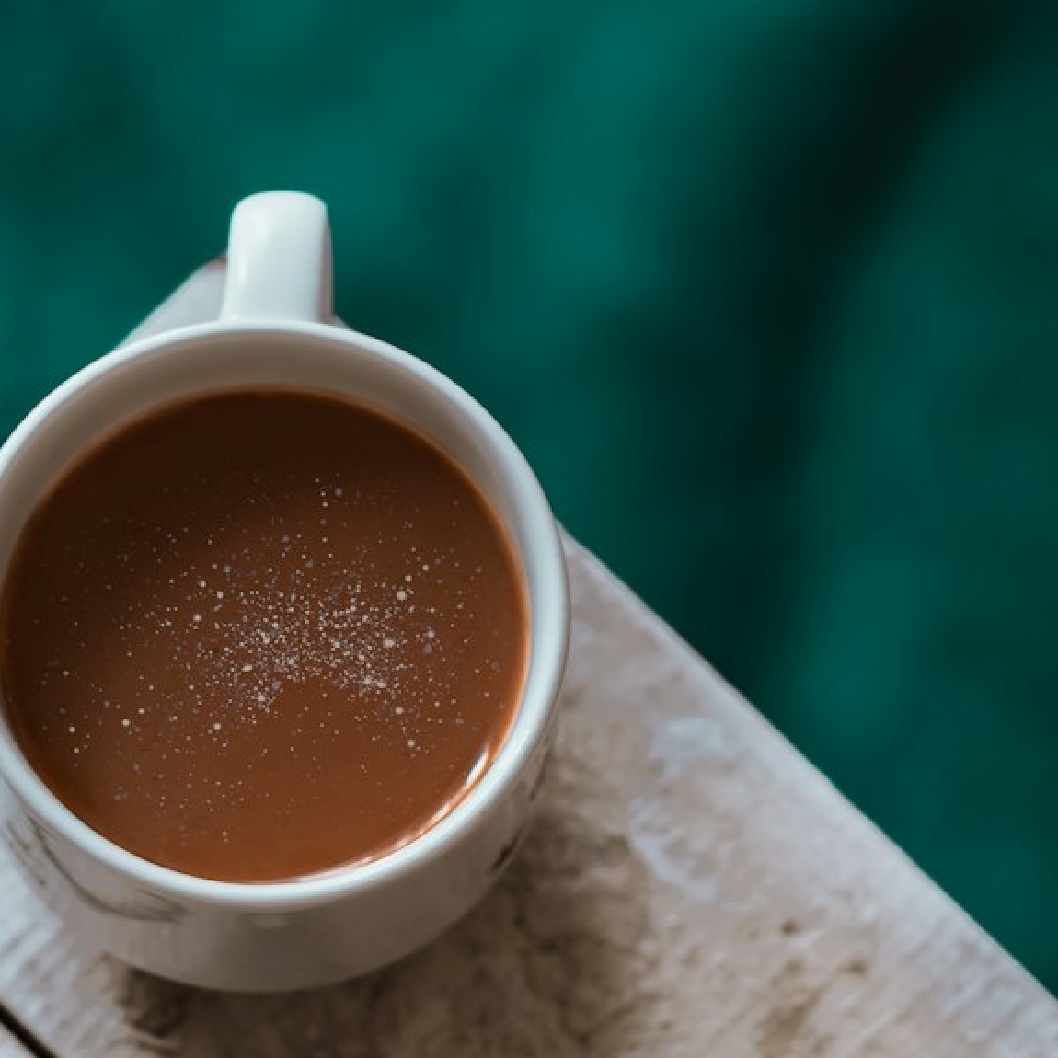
the mug rim camera depth: 40.3 cm
the spot at [718, 924] observed depth: 44.9 cm
the white ceramic mug distance to camera: 38.8 cm
lens-to-spot at [221, 768] distance: 40.7 cm
